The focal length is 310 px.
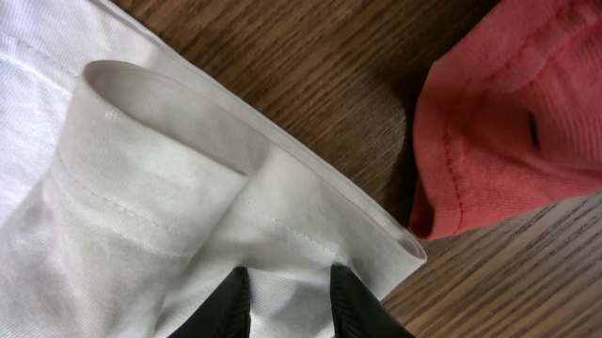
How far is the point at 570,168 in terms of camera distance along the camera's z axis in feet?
0.247

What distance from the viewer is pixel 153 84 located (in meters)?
0.085

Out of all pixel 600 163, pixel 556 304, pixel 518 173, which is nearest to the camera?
pixel 600 163

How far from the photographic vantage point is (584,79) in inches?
2.26

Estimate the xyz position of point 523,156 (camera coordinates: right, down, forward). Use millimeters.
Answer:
(59, -3, 79)

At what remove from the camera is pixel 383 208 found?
0.307 feet

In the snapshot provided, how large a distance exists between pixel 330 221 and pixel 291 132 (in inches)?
1.15

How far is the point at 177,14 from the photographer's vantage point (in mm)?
80

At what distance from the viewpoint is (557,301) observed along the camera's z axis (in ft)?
0.345

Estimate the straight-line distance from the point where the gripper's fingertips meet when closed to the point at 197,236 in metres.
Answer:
0.034

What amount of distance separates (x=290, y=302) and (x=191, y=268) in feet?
0.113

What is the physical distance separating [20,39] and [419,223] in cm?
12.1

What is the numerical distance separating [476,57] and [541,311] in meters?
0.100

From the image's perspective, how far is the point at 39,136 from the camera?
88 mm

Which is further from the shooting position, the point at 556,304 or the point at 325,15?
the point at 556,304

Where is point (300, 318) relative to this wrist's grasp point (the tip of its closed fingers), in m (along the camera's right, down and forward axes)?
(0.001, 0.015, 0.006)

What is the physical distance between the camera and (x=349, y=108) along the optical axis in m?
0.087

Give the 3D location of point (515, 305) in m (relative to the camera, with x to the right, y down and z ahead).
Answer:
(0.075, 0.048, 0.105)

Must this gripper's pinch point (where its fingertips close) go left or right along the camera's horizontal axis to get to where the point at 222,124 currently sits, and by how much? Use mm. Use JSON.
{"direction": "left", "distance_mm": 22}

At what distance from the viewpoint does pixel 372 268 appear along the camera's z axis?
0.313ft

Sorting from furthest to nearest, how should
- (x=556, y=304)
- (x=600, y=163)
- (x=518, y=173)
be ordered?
1. (x=556, y=304)
2. (x=518, y=173)
3. (x=600, y=163)

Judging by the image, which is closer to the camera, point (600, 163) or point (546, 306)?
point (600, 163)

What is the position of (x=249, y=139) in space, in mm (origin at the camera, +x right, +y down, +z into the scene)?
(-14, -8, 88)

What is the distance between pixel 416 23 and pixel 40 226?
0.421 feet

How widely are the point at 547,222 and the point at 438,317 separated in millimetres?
47
